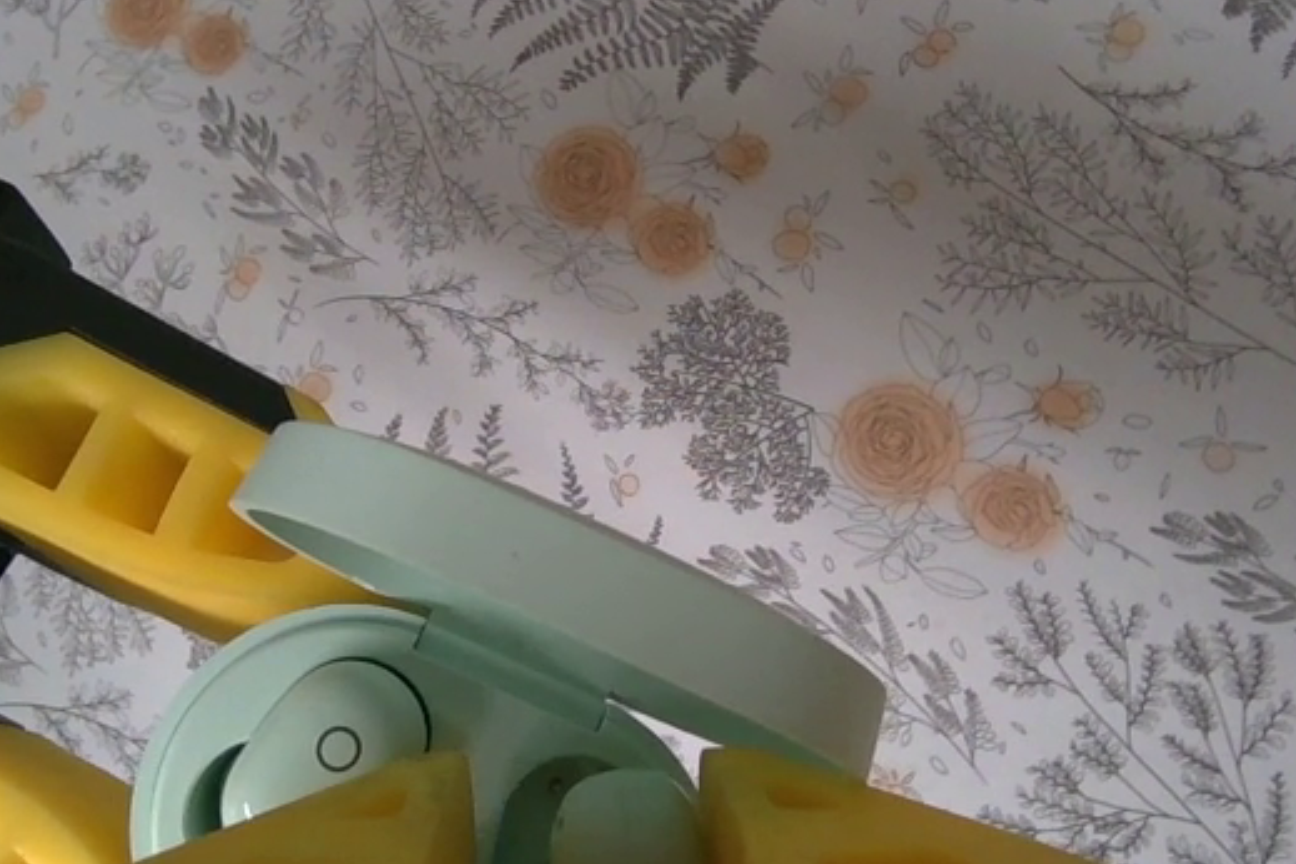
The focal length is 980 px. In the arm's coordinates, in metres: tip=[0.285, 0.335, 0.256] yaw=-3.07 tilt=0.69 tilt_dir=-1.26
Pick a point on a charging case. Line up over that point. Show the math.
Charging case: at (540, 625)
Going straight down, the gripper lands at: (583, 795)
Gap right in the image ≈ 0.002 m
Gap up in the image ≈ 0.016 m
Image right, in the arm's axes = (cos(yaw), sin(yaw)) = (cos(-3.07), sin(-3.07)) = (-0.997, -0.072)
Image up, in the arm's axes = (-sin(yaw), cos(yaw)) = (0.072, -0.997)
Move = gap right × image right + gap up × image up = 0.002 × (-0.997, -0.072) + 0.016 × (0.072, -0.997) = (-0.001, -0.016) m
New position = tip + move = (0.285, 0.335) + (-0.001, -0.016) = (0.284, 0.319) m
Length of the move = √((-0.001)² + (-0.016)²) = 0.016 m
Lined up to begin with (within 0.02 m)? 0.016 < 0.02, so yes
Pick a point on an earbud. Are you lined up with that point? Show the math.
Earbud: at (350, 717)
Going straight down, the gripper lands at: (583, 795)
Gap right in the image ≈ -0.020 m
Gap up in the image ≈ 0.008 m
Image right, in the arm's axes = (cos(yaw), sin(yaw)) = (cos(-3.07), sin(-3.07)) = (-0.997, -0.072)
Image up, in the arm's axes = (-sin(yaw), cos(yaw)) = (0.072, -0.997)
Move = gap right × image right + gap up × image up = -0.020 × (-0.997, -0.072) + 0.008 × (0.072, -0.997) = (0.021, -0.007) m
New position = tip + move = (0.285, 0.335) + (0.021, -0.007) = (0.306, 0.328) m
Length of the move = √(0.021² + (-0.007)²) = 0.022 m
Lined up (within 0.02 m)? 0.022 ≥ 0.02, so no
